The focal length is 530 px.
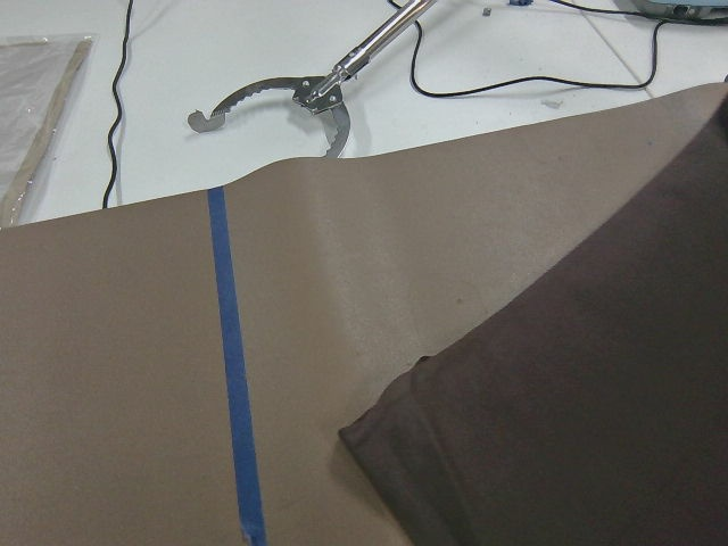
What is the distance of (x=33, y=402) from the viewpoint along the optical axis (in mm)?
261

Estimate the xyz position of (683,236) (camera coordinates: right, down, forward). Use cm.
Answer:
(17.9, -2.2, 29.6)

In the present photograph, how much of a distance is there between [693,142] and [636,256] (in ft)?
0.344

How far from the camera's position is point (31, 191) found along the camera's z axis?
0.473 meters

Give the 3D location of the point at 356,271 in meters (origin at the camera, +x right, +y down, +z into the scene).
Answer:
(-0.004, -0.003, 0.294)

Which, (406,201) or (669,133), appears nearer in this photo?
(406,201)

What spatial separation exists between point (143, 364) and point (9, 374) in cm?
6.9

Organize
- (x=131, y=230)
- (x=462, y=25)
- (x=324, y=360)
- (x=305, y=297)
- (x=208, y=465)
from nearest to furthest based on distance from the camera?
(x=208, y=465)
(x=324, y=360)
(x=305, y=297)
(x=131, y=230)
(x=462, y=25)

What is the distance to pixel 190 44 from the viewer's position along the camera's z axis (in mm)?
590

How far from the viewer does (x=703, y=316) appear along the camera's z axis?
10.59 inches

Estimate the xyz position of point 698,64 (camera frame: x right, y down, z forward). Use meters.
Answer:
(0.345, -0.219, 0.543)

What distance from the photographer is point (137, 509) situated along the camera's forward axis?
0.760 feet

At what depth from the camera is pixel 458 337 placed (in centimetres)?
27.1

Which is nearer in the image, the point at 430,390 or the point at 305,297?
the point at 430,390

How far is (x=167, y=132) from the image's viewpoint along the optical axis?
0.514 m

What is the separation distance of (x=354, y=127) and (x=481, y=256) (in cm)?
26.1

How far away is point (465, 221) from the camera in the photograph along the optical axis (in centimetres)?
31.0

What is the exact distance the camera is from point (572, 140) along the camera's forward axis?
34.1 cm

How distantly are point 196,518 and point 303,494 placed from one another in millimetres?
47

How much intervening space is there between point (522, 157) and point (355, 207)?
4.42 inches

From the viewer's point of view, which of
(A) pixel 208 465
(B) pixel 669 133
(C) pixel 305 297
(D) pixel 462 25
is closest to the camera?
(A) pixel 208 465

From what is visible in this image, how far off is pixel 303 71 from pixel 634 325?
0.428 m

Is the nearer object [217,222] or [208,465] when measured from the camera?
[208,465]
